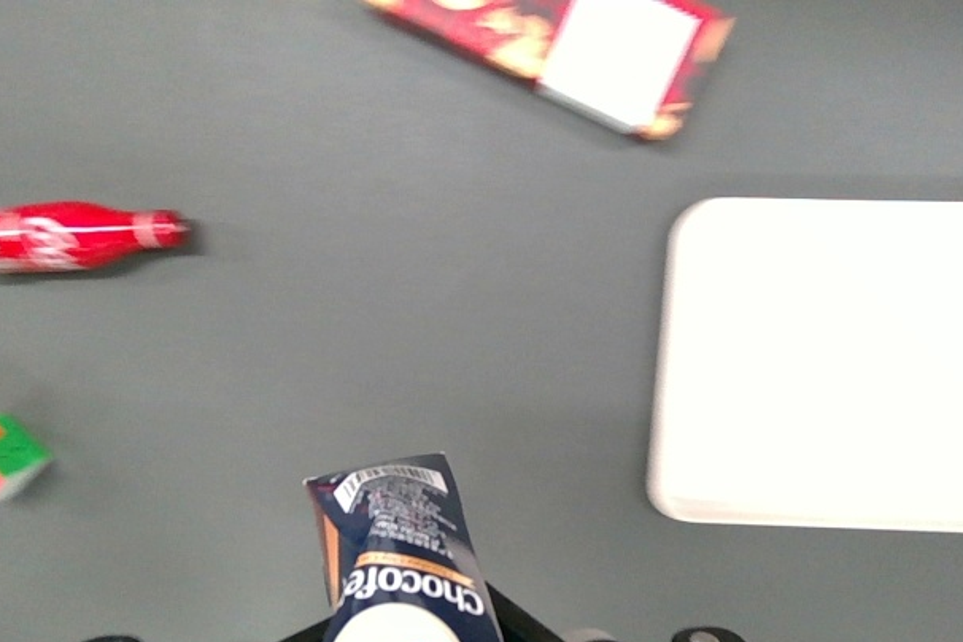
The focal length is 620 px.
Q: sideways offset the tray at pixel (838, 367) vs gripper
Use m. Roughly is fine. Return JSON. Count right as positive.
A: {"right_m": 0.26}
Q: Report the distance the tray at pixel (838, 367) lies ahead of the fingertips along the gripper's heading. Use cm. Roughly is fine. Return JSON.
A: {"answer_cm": 26}
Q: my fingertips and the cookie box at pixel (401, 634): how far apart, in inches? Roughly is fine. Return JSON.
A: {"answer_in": 3}
